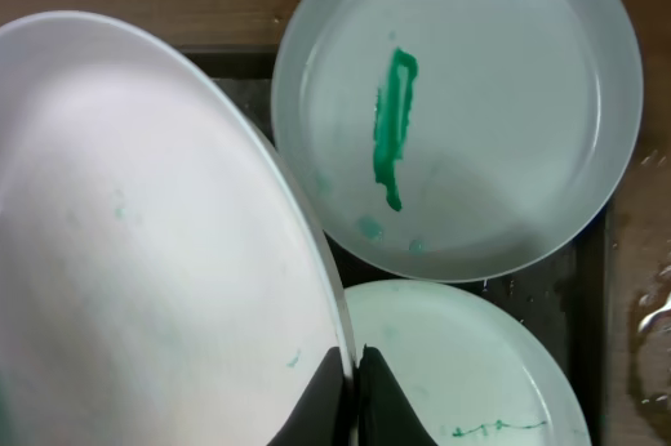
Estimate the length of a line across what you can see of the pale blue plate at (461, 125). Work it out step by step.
Physical size ≈ 18.6 cm
Edges: (274, 132), (638, 132)
Apparent size = 638 - 274 = 364 px
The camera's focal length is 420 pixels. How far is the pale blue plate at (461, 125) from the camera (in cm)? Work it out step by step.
Depth = focal length × physical size / apparent size = 420 × 18.6 / 364 = 21.5 cm
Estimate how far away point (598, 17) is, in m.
0.21
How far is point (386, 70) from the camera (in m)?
0.23
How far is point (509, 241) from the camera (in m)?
0.23
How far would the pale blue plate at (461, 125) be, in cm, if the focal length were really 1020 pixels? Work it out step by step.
Depth = focal length × physical size / apparent size = 1020 × 18.6 / 364 = 52.1 cm
